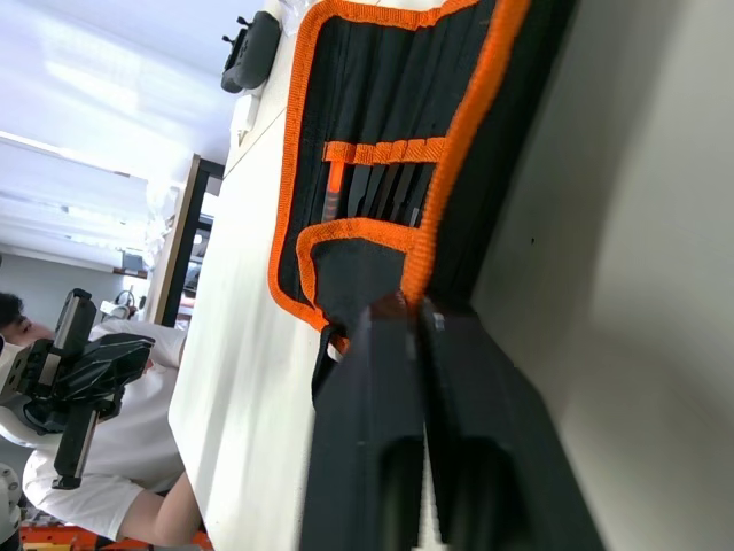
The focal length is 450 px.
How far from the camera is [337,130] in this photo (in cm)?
21.1

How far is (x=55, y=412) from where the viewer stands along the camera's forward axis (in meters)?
0.275

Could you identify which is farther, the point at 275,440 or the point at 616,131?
the point at 275,440

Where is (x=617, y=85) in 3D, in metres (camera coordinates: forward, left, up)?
(0.103, -0.058, 0.042)

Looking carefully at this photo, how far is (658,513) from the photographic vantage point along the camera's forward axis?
7.7 cm

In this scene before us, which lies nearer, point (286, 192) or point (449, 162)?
point (449, 162)

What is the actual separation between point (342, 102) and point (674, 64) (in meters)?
0.144

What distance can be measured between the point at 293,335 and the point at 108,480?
867mm

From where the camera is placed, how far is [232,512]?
32.7 centimetres

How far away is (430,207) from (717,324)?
57mm

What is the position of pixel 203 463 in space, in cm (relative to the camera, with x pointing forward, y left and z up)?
(44.5, 16.3, -19.4)

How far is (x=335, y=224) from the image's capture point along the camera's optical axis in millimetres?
195

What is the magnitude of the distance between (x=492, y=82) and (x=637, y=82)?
32 millimetres

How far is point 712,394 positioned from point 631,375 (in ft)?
0.046

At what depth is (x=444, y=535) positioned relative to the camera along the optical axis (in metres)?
0.066

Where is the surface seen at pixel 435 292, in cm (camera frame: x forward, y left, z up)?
(9.4, -1.4, -0.5)

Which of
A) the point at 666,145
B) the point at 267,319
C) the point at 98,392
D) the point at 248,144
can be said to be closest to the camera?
the point at 666,145

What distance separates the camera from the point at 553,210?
11.0 centimetres

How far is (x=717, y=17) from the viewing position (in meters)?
0.088

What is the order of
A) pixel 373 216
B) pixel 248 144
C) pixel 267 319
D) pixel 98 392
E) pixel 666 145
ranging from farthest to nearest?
pixel 248 144 → pixel 267 319 → pixel 98 392 → pixel 373 216 → pixel 666 145

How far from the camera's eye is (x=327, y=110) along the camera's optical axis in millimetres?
217

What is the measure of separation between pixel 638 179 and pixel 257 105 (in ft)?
1.872
